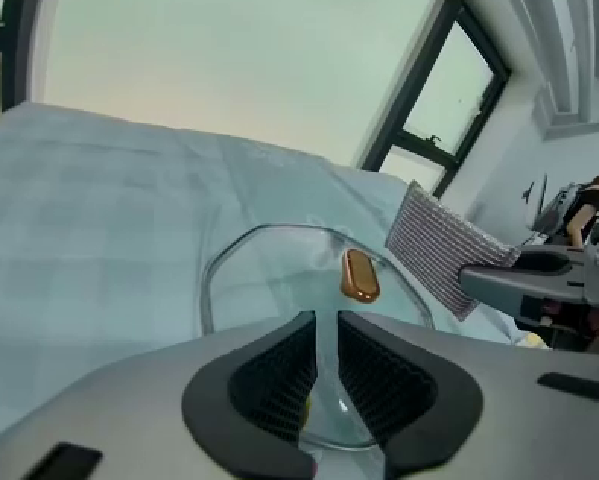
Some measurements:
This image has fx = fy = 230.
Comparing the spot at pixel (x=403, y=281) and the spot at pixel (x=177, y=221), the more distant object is the spot at pixel (x=403, y=281).
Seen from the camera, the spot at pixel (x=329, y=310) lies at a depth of 278 mm.
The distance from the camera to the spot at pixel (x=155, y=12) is 495 mm.
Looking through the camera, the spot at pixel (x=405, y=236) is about 226 mm away.
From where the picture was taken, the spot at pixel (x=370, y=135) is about 1135 mm away.
